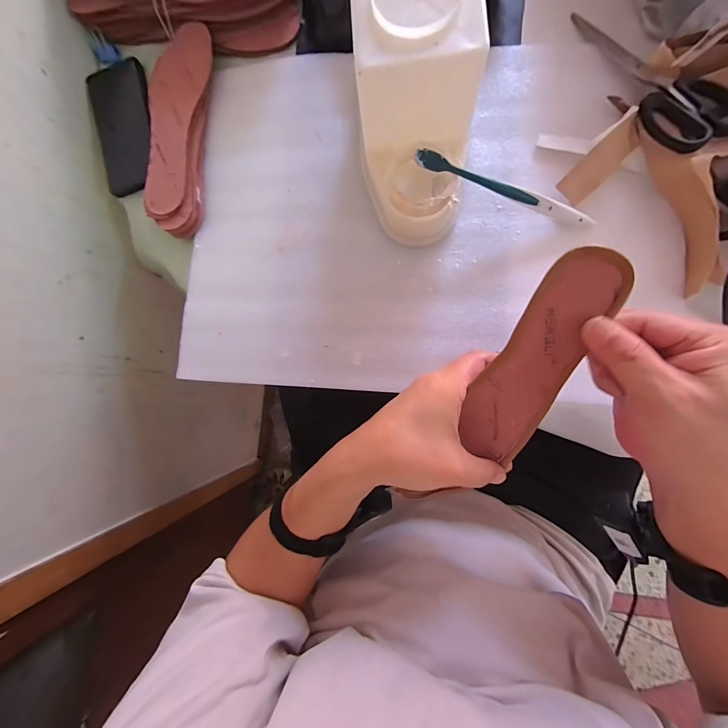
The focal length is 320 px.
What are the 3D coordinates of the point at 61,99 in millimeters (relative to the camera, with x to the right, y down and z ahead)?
(-370, -324, 393)

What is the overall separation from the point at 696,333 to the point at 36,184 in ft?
2.090

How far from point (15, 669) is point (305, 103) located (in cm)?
73.5

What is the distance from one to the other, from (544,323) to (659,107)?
0.268m

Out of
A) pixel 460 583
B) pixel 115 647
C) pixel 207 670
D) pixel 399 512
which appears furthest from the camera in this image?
pixel 115 647

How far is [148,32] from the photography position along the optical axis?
41.4 centimetres

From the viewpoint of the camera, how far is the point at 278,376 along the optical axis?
1.115 ft

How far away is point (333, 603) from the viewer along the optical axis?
334 millimetres

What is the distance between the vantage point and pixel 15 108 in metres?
0.348

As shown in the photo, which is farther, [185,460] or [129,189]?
[185,460]

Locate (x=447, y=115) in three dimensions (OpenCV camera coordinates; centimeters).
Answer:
(7.0, -20.6, 26.7)

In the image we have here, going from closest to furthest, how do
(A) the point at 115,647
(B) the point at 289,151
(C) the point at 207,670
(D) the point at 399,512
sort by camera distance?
(C) the point at 207,670, (B) the point at 289,151, (D) the point at 399,512, (A) the point at 115,647

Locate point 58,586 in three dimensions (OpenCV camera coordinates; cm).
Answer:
(-40.9, 29.8, 42.9)

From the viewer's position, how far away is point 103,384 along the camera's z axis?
48.5 cm

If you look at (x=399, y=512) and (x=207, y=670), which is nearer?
(x=207, y=670)

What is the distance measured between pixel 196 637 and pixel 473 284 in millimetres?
400

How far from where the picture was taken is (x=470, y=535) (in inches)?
13.57

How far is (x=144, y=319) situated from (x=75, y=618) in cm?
44.2

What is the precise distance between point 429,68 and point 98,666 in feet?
2.800

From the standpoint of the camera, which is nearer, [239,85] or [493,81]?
[493,81]

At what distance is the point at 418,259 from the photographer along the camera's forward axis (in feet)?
1.094

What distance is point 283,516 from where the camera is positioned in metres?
0.284

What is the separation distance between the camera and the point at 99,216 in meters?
0.450
